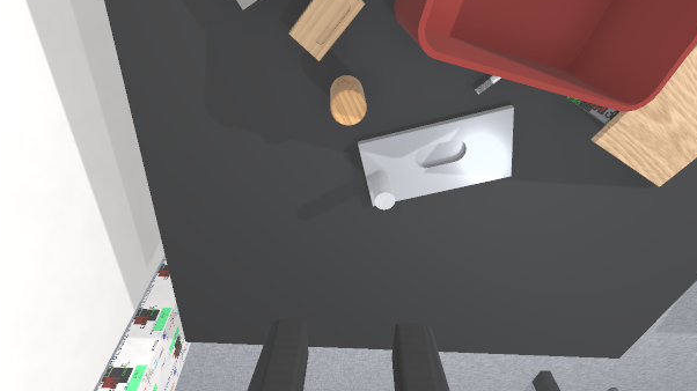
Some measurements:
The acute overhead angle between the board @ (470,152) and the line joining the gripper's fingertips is 14 deg.
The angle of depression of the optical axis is 57 deg.
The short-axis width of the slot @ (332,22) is 0.011 metres.
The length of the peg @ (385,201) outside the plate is 0.051 metres.
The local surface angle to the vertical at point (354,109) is 90 deg.
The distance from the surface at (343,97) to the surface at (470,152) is 0.180 metres.
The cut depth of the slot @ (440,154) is 0.007 metres.
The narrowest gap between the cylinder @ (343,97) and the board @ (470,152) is 0.043 metres.
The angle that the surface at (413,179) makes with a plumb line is 90 deg.
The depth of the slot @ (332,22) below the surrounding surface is 0.003 metres.
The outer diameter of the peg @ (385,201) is 0.024 metres.
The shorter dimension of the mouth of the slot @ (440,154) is 0.029 metres.
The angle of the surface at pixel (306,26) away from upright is 90 deg.
